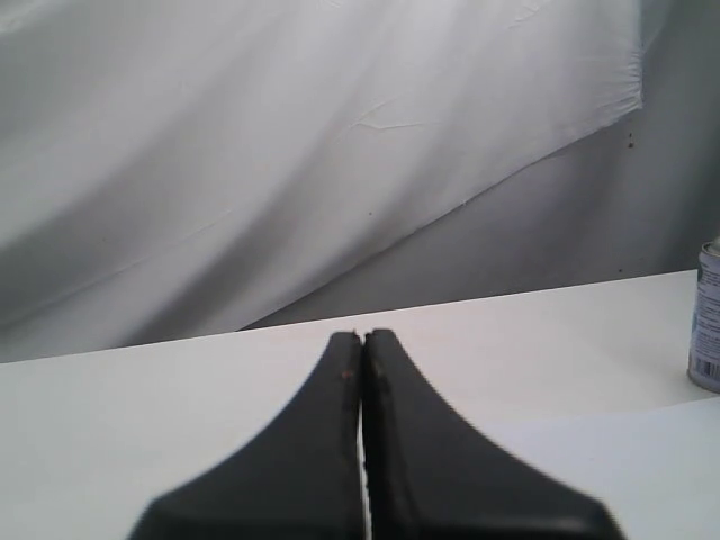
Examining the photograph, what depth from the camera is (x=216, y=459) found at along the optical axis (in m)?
0.488

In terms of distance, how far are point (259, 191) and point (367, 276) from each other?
25.8cm

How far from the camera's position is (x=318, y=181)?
889mm

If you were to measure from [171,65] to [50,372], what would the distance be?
43.2 centimetres

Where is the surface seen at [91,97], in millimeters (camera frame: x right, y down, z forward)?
(-370, -205, 778)

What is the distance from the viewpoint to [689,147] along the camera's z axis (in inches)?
41.33

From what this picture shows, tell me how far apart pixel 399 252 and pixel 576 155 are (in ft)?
1.214

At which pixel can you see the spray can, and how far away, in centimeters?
[708,317], 50.6 centimeters

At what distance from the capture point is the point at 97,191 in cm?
81.4

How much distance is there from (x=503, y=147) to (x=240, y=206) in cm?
47.3

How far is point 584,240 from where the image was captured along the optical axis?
3.548ft

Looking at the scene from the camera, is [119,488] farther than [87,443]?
No

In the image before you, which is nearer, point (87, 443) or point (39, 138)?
point (87, 443)

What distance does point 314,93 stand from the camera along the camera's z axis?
0.833 m

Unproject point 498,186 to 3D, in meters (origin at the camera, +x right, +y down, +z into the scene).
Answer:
(0.256, -0.107, 1.008)

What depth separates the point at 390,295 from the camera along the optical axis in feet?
3.340

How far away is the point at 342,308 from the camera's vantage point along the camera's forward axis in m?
0.996

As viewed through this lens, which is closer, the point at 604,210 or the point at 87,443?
the point at 87,443
